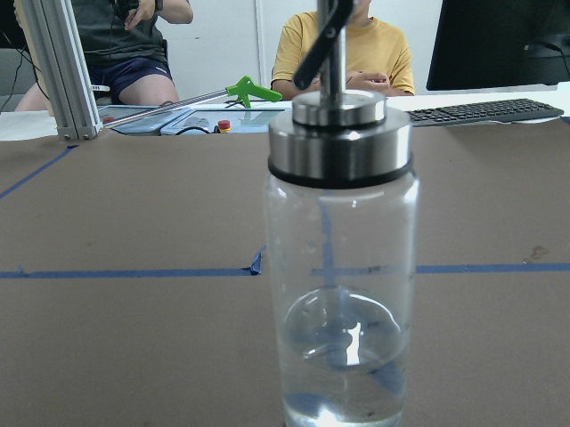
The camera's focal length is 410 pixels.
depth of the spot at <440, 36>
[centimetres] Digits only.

71.9

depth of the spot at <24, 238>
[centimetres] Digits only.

41.5

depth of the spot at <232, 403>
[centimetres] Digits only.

23.6

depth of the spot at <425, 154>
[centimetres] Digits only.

57.7

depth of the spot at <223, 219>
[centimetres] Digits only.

43.5

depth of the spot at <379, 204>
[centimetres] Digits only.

15.6

